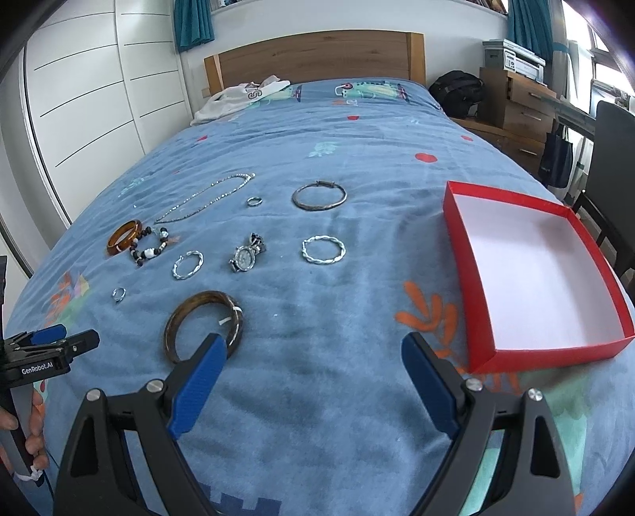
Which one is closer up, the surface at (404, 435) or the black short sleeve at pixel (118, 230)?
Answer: no black short sleeve visible
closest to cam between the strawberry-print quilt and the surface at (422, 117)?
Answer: not found
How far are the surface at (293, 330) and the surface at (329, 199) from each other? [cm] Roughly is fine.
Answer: 19 cm
